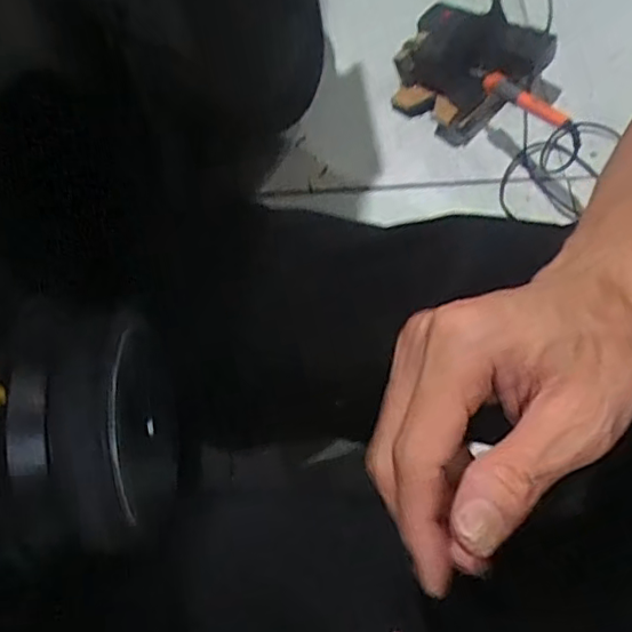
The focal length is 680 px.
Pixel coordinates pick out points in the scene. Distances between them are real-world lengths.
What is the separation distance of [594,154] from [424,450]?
699mm

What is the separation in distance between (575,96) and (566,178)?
0.480 ft

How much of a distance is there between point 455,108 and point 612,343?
2.126 ft

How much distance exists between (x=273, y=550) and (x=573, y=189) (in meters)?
0.61

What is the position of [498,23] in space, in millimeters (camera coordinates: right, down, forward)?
(226, -361, 826)

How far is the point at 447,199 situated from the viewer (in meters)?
0.80

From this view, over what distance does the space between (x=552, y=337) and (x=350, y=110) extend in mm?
674

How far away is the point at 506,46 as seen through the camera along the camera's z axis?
0.82 m

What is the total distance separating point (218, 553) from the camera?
0.34m

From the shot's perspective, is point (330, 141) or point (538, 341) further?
point (330, 141)

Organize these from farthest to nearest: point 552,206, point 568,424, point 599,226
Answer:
point 552,206 > point 599,226 > point 568,424

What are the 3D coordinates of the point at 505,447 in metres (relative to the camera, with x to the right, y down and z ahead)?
(0.060, 0.041, 0.214)

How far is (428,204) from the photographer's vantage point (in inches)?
31.57

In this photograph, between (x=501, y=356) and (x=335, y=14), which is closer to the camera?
(x=501, y=356)

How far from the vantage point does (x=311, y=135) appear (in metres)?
0.82

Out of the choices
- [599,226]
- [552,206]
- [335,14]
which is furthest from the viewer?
[335,14]

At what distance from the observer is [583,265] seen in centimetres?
27.2

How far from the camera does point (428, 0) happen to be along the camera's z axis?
920 mm

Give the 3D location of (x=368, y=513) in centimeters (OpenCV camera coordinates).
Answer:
(2.8, 10.6, 36.7)

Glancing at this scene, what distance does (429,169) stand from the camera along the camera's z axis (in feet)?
2.69

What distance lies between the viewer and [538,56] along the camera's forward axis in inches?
32.74

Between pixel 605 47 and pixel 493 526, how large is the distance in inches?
33.68

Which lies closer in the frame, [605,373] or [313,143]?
[605,373]
